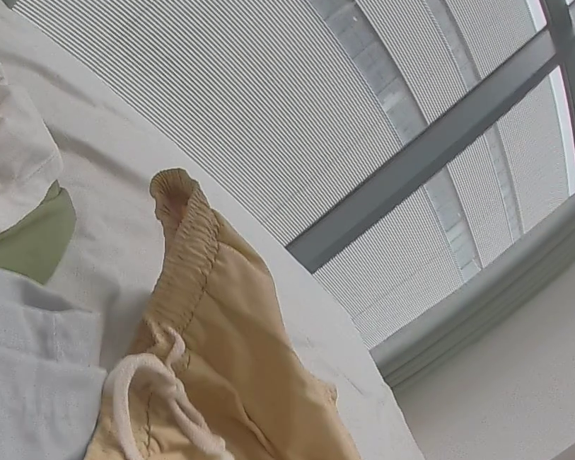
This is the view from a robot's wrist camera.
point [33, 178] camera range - 22.0 cm
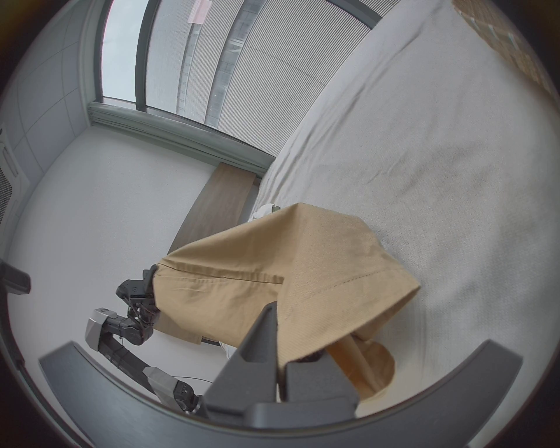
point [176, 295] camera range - 18.4 cm
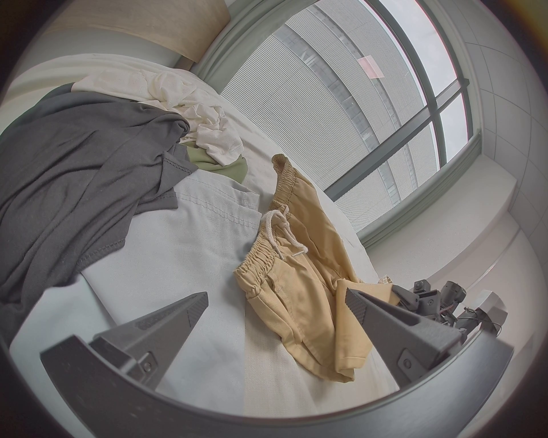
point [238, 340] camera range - 10.1 cm
